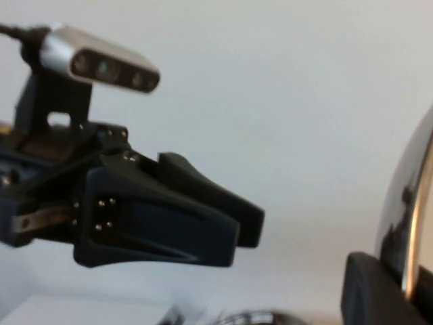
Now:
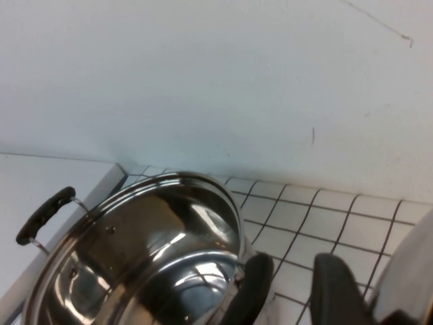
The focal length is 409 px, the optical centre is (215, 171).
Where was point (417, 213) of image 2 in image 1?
out of view
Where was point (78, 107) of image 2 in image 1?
hidden
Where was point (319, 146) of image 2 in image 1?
hidden
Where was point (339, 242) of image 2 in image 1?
out of view
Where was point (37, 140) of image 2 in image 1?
[96, 283]
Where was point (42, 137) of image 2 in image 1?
[103, 280]
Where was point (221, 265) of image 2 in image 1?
out of view
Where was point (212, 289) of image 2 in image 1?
out of view
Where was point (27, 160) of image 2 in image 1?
[80, 302]
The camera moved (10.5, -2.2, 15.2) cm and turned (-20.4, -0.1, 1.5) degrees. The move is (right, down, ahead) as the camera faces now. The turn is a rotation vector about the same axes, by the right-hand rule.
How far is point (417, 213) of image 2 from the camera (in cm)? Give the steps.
Same point in image 1: out of view, so can't triangulate
Depth by eye ≈ 45.4 cm
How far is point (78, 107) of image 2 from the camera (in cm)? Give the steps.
Same point in image 1: hidden, so can't triangulate
Depth by eye ≈ 71.7 cm
